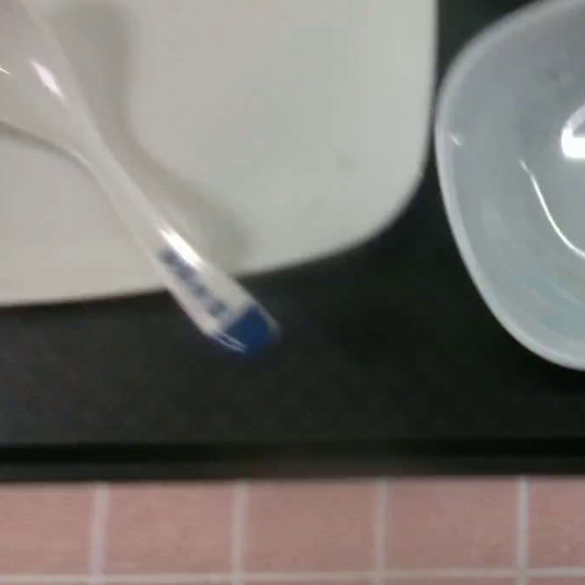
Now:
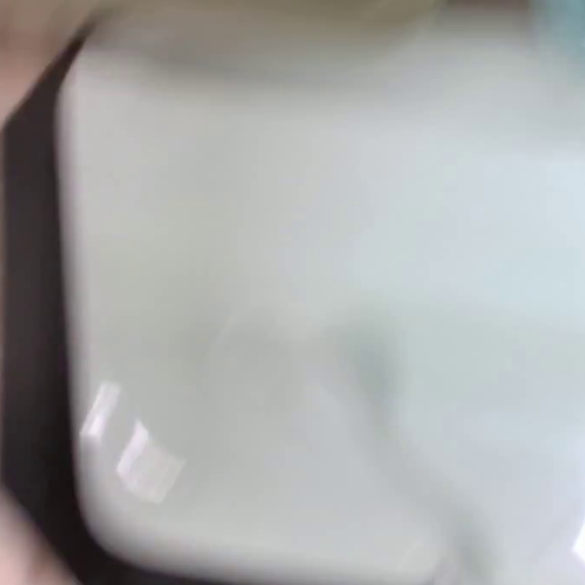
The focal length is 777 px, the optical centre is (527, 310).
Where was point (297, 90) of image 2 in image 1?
out of view
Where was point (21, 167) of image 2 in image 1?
out of view
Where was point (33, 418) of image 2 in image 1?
out of view
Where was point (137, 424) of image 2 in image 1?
out of view
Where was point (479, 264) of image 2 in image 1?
out of view
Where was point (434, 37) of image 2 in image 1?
out of view
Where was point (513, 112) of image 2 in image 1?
out of view
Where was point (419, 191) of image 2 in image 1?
out of view
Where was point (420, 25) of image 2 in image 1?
out of view
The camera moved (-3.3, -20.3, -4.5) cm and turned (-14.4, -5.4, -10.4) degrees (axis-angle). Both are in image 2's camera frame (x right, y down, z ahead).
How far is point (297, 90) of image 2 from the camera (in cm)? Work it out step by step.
In image 1: out of view, so can't triangulate
Depth ≈ 29.6 cm
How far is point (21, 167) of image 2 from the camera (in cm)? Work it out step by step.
In image 1: out of view, so can't triangulate
Depth ≈ 31.7 cm
